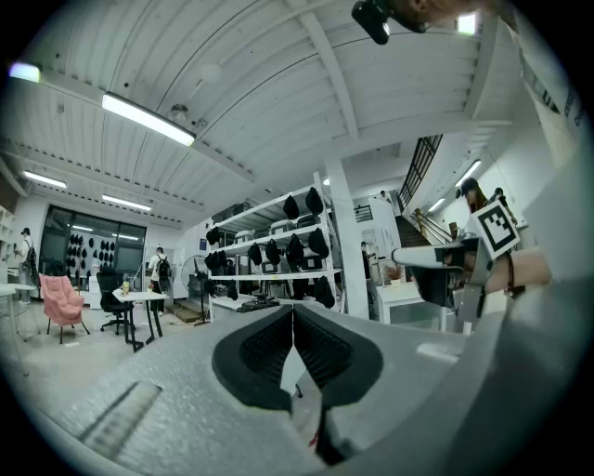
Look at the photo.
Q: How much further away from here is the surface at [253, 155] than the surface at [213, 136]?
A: 0.52 meters
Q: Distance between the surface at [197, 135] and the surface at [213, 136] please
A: 0.24 meters
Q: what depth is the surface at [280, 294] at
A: 4.14 meters
